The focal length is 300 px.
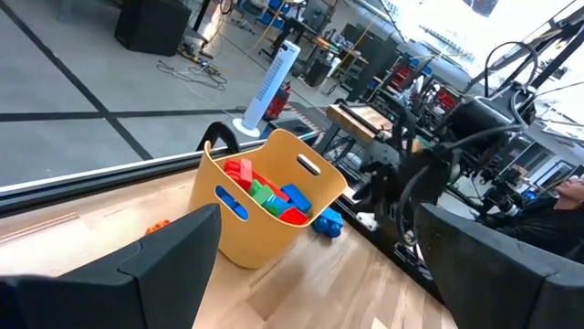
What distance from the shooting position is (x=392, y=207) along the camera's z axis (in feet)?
1.494

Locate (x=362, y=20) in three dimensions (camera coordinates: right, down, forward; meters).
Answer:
(1.132, -2.406, 4.836)

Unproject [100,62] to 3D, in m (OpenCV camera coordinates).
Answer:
(-1.640, -0.887, 2.487)

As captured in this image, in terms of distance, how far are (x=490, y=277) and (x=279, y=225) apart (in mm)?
303

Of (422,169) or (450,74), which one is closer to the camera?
(422,169)

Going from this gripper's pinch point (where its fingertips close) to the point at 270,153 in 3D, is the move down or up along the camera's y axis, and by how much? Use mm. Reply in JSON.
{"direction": "up", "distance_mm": 46}

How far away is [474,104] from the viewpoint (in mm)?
408

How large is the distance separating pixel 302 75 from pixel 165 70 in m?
2.760

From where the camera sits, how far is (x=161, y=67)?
10.089 ft

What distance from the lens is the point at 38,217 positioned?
329mm

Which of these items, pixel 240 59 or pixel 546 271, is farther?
pixel 240 59

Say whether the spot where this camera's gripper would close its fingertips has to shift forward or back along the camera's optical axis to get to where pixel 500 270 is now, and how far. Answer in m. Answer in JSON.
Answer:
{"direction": "back", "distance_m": 0.041}

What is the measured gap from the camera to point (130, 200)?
1.365 feet

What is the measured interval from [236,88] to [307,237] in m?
3.529

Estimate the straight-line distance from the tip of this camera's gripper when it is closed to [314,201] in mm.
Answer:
509

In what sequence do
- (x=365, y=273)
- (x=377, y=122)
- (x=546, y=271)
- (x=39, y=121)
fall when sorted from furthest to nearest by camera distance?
(x=377, y=122) > (x=39, y=121) > (x=365, y=273) > (x=546, y=271)

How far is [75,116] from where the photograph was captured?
1803 millimetres

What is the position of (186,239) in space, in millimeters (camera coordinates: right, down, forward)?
(-28, 19, 78)

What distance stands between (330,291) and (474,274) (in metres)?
0.452

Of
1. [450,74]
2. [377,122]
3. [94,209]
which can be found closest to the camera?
[94,209]

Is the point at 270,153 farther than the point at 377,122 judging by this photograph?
No

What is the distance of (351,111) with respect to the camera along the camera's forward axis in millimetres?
1893

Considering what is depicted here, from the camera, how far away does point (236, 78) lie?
4.137 metres

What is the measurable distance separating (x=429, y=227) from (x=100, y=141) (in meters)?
2.050

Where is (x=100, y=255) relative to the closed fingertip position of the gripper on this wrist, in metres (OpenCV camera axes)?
(-0.231, 0.082, 0.225)

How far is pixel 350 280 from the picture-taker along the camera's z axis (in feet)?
1.777

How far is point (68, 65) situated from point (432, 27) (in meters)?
4.735
